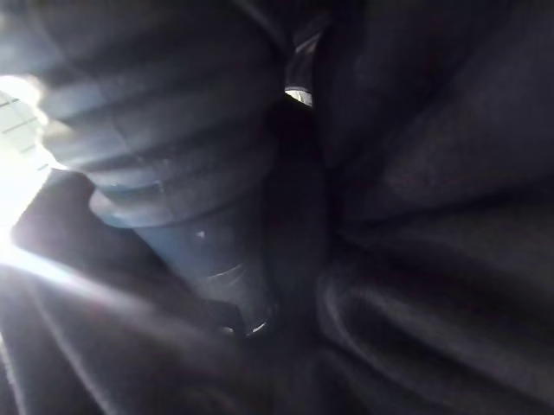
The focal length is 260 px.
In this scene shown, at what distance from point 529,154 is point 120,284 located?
0.09 m

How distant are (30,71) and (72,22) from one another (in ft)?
0.04

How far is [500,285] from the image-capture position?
1.85 inches

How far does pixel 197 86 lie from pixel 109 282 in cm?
4.9

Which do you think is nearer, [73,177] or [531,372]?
[531,372]

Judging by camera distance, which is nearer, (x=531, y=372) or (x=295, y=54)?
(x=531, y=372)

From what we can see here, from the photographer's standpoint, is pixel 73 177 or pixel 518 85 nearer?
pixel 518 85

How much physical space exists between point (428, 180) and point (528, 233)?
0.02 m

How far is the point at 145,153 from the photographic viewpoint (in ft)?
0.16

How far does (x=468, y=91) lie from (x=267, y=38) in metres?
0.04

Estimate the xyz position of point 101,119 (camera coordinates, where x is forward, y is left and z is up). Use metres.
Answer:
(0.045, 0.030, 0.017)

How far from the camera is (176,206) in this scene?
0.184 feet

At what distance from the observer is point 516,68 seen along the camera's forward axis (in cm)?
3.9

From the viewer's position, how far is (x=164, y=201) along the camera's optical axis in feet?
0.18

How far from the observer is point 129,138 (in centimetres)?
4.7

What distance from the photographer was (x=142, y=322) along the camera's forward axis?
0.202ft

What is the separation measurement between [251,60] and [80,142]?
3.7 cm

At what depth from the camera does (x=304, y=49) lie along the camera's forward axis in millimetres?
67

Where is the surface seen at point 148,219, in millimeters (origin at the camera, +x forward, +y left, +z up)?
(57, 27, 0)

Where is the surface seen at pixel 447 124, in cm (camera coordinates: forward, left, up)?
(5.8, -3.9, 2.1)

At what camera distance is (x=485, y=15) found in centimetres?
3.8
